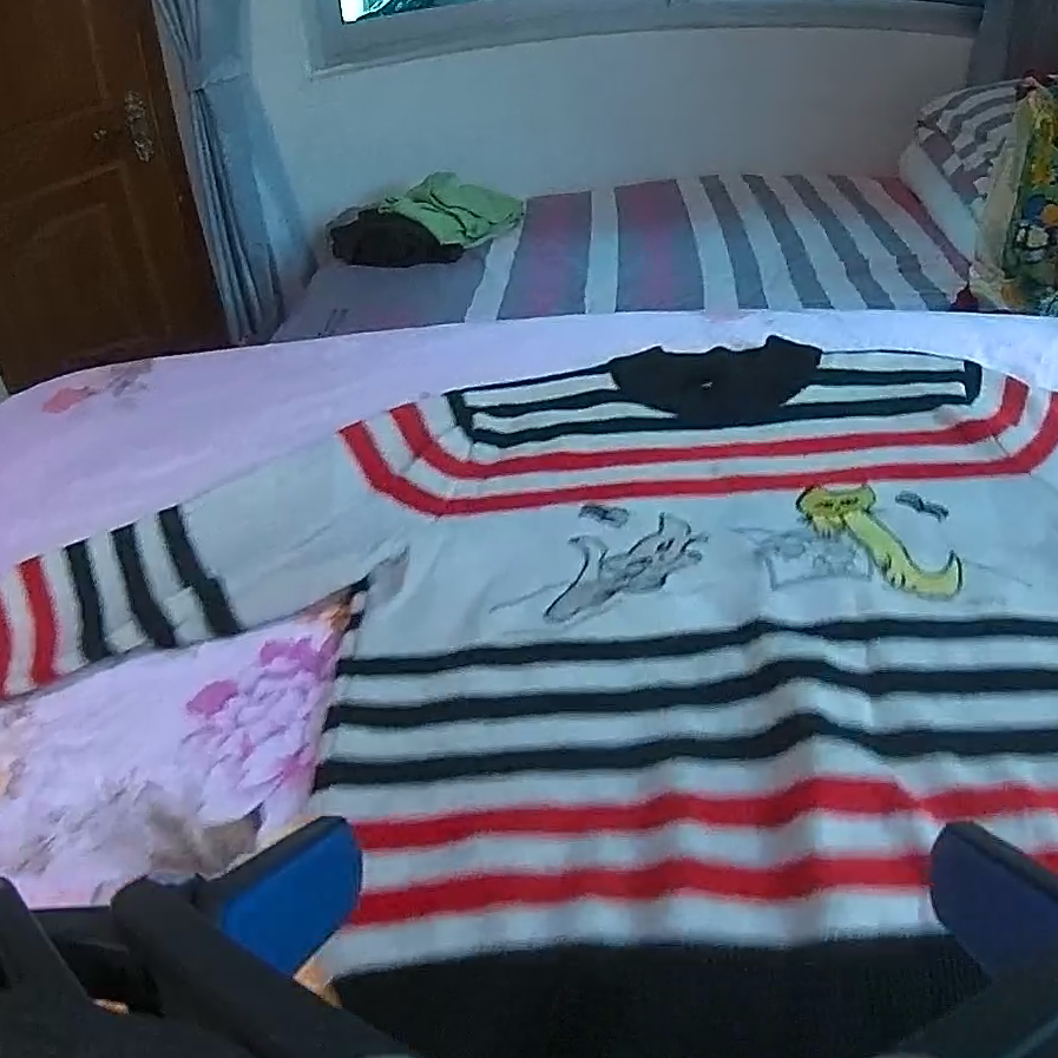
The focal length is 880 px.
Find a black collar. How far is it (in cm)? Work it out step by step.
Position in the image: (709, 381)
Endpoints: (623, 394), (816, 375)
Size in pixels = sqrt((816 - 623)^2 + (394 - 375)^2) = 194 px
Physical size: about 14.5 cm
Distance from the camera = focal length * physical size / size in pixels = 880 * 14.5 / 194 = 65.8 cm
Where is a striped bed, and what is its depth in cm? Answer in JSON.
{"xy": [733, 240], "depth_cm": 160.3}
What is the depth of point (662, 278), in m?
1.472
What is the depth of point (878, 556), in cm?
48.1
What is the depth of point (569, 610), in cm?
46.3
